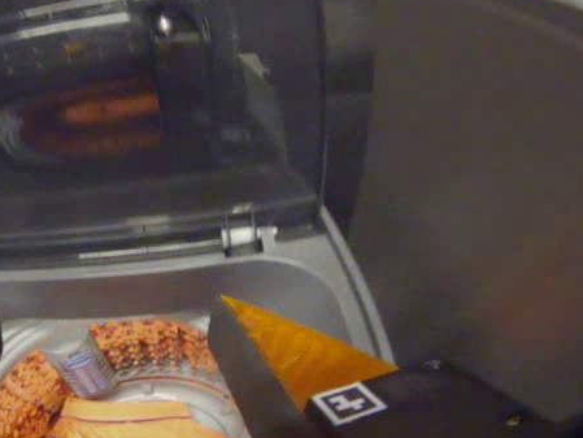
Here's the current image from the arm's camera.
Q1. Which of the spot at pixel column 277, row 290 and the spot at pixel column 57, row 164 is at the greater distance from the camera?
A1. the spot at pixel column 277, row 290

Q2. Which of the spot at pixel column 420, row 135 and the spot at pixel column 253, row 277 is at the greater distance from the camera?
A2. the spot at pixel column 253, row 277

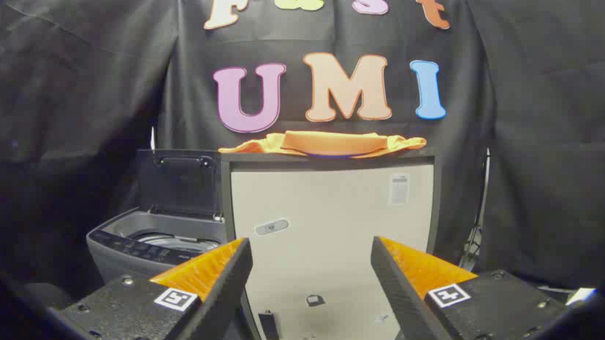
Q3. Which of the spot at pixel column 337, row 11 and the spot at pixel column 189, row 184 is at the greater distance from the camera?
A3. the spot at pixel column 337, row 11

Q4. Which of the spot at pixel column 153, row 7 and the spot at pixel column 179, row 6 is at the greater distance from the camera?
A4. the spot at pixel column 179, row 6

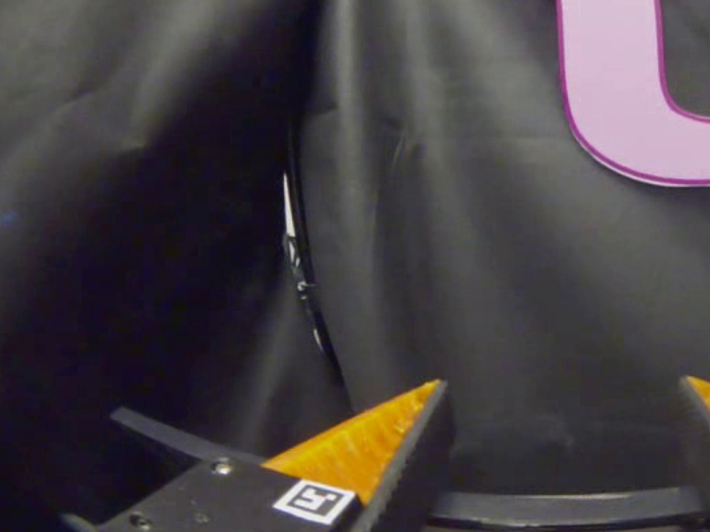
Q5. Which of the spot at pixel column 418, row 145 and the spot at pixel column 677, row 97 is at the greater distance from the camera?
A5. the spot at pixel column 418, row 145

